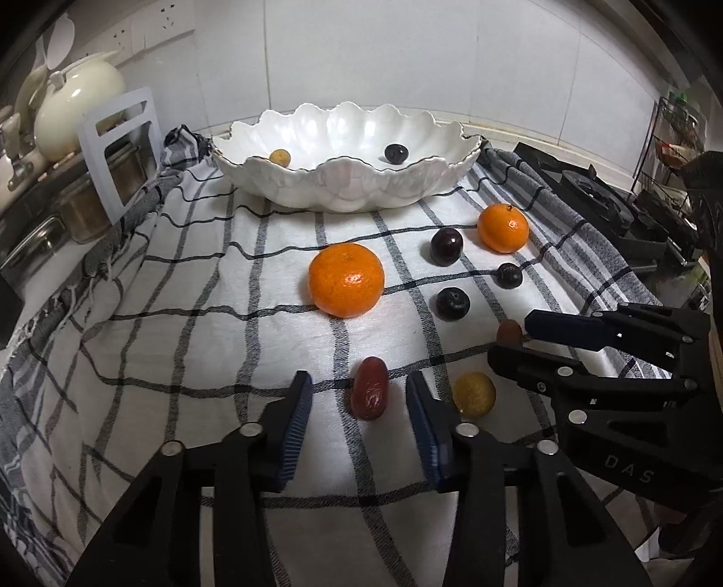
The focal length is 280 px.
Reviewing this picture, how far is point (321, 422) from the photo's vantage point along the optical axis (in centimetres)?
12.4

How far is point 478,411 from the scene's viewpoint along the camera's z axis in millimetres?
115

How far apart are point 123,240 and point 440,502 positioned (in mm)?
350

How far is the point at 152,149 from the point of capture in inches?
11.13

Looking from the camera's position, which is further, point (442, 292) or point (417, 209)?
point (417, 209)

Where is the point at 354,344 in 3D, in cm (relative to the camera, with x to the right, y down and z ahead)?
(-0.2, 2.1, 15.4)

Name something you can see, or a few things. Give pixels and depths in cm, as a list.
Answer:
- small yellow fruit [475,393]: 11.7 cm
- white scalloped bowl [344,181]: 17.4 cm
- checked cloth [204,339]: 15.2 cm
- red date [369,394]: 12.2 cm

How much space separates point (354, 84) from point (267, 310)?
0.38 m

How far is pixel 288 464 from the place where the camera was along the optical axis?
0.07m

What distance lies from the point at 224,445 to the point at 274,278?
0.14 meters

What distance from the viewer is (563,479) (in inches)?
1.86

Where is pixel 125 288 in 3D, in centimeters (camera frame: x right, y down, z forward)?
(-20.0, -1.6, 17.7)

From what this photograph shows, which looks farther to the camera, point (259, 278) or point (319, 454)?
point (259, 278)

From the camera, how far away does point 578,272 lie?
19.0cm

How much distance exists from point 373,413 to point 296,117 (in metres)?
0.39

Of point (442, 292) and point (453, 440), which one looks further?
point (442, 292)

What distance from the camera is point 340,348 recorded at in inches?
5.98

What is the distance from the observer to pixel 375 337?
6.19 inches
